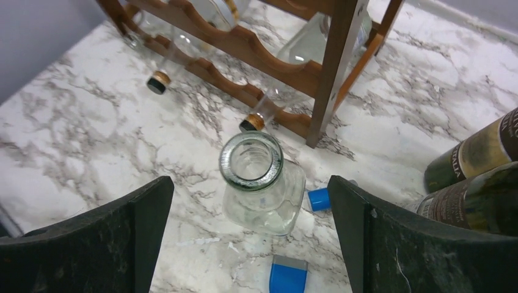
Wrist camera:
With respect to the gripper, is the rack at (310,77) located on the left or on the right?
Hmm, right.
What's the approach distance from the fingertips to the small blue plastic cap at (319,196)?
About 9.0 centimeters.
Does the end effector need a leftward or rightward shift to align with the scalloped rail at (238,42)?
That's left.
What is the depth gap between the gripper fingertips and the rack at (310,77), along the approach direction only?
Something like 14.8 centimeters.
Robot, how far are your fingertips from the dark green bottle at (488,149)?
23.6 centimeters.
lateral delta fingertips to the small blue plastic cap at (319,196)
Around 8.1 centimeters right.
